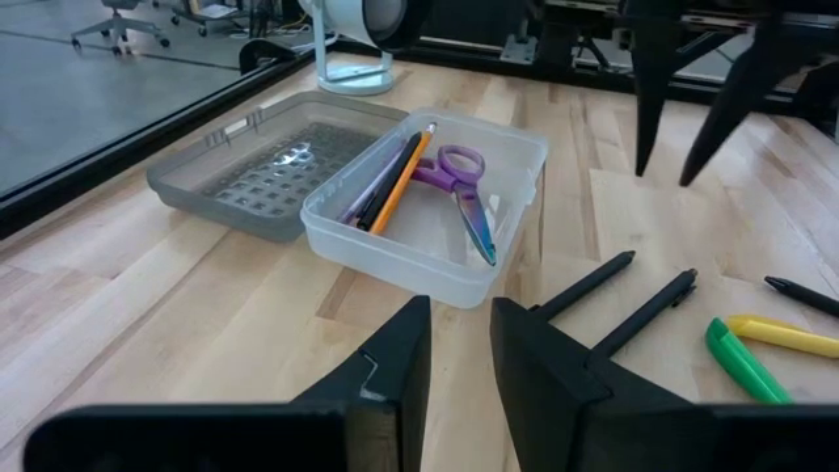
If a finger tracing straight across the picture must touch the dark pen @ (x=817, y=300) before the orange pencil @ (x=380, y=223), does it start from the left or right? right
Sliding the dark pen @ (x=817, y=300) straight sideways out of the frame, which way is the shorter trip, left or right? right
